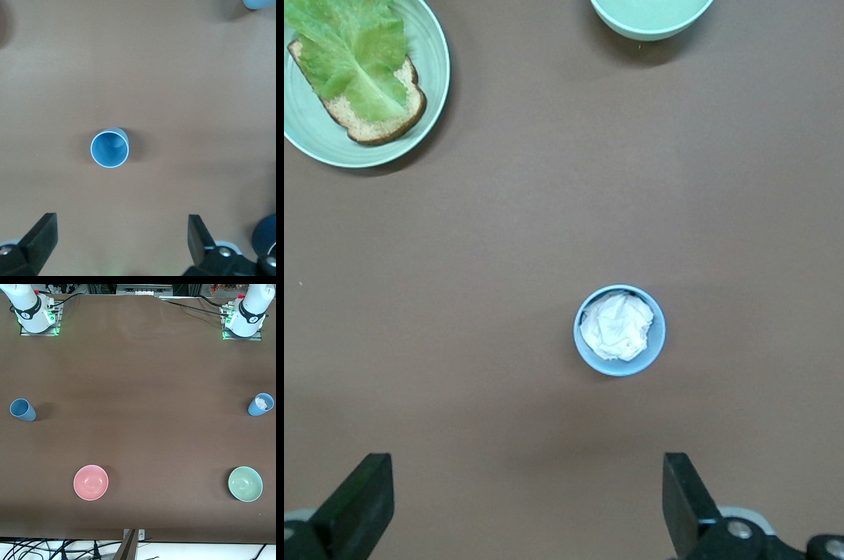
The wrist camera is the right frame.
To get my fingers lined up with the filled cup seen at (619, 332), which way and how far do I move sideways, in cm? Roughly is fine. 7 to the right
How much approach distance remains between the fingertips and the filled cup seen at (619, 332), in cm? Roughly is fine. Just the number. 27
